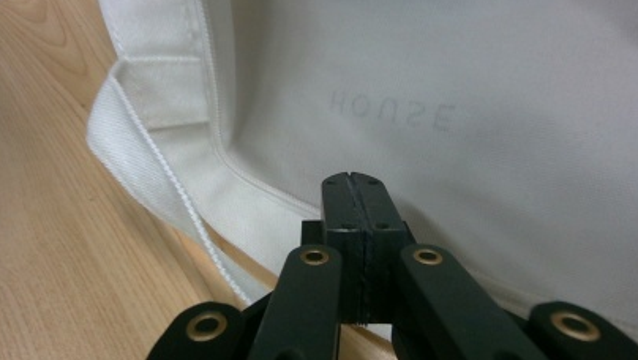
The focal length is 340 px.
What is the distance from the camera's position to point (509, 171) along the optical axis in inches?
3.87

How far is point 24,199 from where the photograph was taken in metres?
0.142

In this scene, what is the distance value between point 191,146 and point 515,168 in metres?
0.113

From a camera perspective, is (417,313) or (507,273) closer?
(417,313)

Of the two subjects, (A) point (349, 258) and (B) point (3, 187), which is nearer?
(A) point (349, 258)

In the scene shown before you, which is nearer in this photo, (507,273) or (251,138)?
(507,273)

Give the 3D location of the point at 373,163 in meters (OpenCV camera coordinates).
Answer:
(0.020, -0.006, 0.125)

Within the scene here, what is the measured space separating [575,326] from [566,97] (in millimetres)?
82

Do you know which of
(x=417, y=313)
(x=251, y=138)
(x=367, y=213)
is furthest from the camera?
(x=251, y=138)

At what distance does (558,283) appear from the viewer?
90 mm

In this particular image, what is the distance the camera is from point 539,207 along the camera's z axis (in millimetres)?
94

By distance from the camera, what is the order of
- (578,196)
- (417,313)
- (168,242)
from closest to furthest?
(417,313) < (578,196) < (168,242)

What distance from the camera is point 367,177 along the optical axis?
0.106m

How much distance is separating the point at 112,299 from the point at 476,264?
11.9cm

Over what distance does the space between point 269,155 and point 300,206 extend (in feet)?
0.111

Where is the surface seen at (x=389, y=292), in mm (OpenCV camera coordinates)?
(16, 26, 80)

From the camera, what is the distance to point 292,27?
0.154m

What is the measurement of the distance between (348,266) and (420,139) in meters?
0.055

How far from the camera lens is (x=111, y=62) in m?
0.199

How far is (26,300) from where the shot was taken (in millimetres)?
116

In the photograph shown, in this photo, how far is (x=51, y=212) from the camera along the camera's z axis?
13.8 centimetres

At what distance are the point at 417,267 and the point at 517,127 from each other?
7.6cm

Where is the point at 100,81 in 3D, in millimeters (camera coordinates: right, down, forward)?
(-121, -55, 189)
